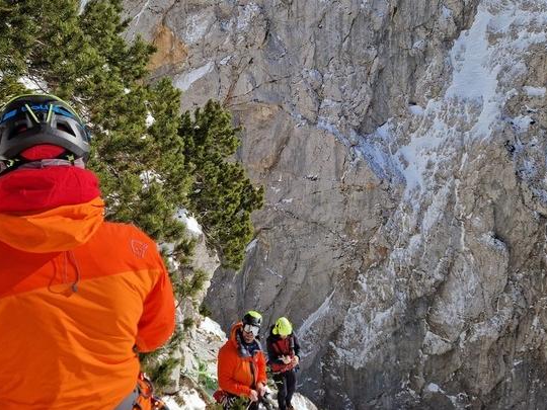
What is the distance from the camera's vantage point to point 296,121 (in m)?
22.9

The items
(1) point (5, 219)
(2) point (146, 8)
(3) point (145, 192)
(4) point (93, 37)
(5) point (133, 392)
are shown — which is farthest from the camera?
(2) point (146, 8)

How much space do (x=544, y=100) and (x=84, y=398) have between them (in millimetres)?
24666

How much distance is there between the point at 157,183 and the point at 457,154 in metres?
19.0

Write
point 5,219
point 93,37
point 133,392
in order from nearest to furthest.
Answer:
1. point 5,219
2. point 133,392
3. point 93,37

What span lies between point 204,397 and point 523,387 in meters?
20.6

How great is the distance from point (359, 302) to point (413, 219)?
436 cm

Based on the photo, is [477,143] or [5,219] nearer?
[5,219]

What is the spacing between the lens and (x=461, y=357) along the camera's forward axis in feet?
75.0

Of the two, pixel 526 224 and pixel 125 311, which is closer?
pixel 125 311

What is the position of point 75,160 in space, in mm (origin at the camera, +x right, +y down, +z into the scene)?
(-758, -171, 1987)

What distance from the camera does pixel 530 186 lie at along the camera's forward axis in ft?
73.7

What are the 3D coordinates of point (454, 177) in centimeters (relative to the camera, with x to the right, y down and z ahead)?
(784, -119, 2307)

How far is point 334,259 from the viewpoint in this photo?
76.4 feet

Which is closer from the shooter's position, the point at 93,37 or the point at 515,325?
the point at 93,37

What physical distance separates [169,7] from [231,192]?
42.1 ft

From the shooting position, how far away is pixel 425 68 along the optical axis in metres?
23.8

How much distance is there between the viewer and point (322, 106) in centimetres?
2322

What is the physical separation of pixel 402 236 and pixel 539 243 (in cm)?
571

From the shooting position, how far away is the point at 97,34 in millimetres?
8036

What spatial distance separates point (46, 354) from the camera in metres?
1.70

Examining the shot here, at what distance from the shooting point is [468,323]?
2274 centimetres

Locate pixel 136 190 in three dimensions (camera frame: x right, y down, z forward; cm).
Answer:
(-160, -17, 609)
